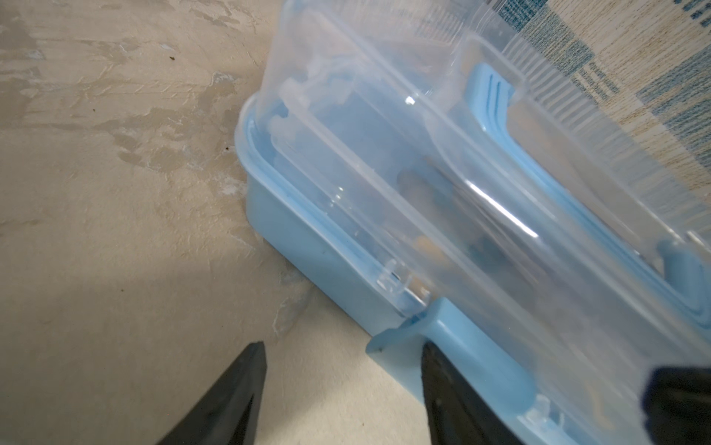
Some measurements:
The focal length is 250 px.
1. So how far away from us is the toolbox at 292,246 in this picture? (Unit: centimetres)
14.2 centimetres
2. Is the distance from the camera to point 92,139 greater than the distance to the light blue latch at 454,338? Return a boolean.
True
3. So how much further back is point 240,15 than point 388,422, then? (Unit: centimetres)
10.9 centimetres
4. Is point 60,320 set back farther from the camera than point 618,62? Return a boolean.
False
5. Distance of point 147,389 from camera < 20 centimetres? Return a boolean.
True
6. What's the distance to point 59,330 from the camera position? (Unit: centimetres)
11.5 centimetres
